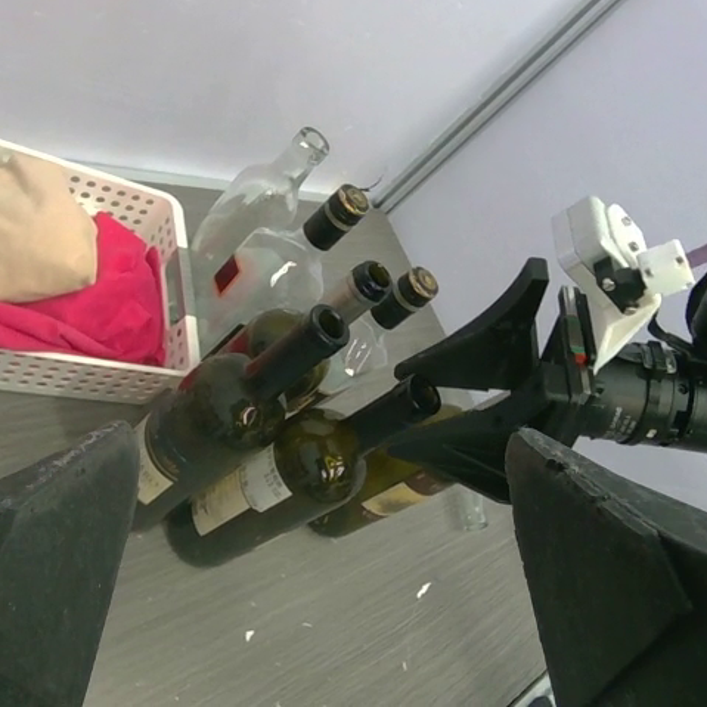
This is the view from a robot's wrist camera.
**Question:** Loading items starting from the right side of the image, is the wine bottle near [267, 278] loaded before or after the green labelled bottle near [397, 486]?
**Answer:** after

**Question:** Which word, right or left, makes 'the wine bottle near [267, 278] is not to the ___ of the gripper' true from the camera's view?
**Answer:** right

